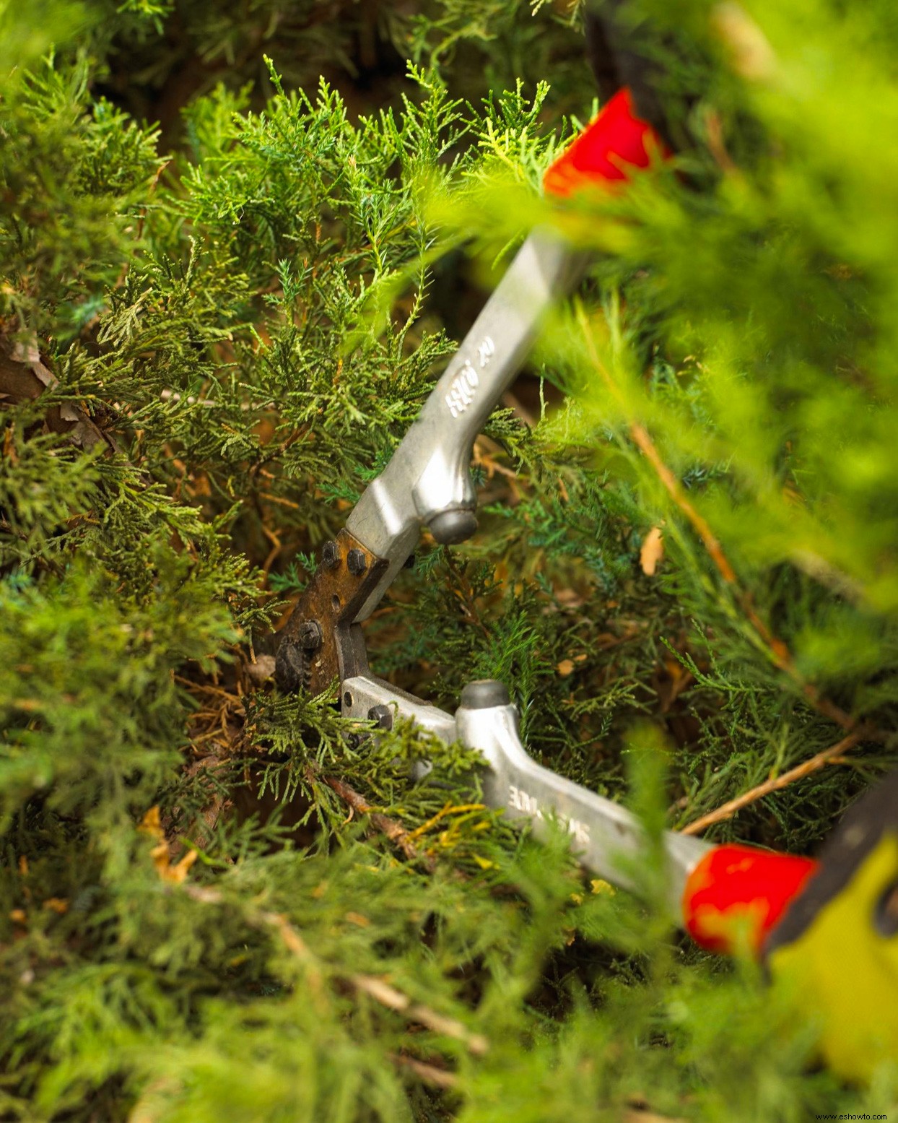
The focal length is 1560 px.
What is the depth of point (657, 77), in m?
0.57
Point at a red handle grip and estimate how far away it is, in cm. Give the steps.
Pixel: (741, 895)
Opposite edges: (685, 926), (812, 858)
Size in the image = √((812 - 685)² + (926 - 858)²) = 144 px
Actual size ≈ 5.4 cm
Depth = focal length × actual size / size in the image = 1560 × 5.4 / 144 = 58.5 cm
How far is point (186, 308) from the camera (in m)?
0.76
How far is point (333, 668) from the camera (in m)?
0.76
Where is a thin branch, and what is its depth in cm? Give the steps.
Pixel: (717, 550)
Opposite edges: (580, 315), (845, 729)
Size in the image = √((845 - 580)² + (729 - 315)²) = 492 px
Actual size ≈ 19.5 cm
Depth = focal length × actual size / size in the image = 1560 × 19.5 / 492 = 61.8 cm
